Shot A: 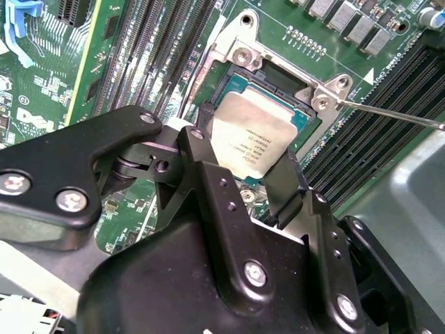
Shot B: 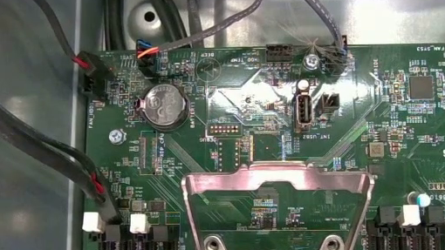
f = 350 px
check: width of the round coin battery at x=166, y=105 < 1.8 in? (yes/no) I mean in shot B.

Yes.

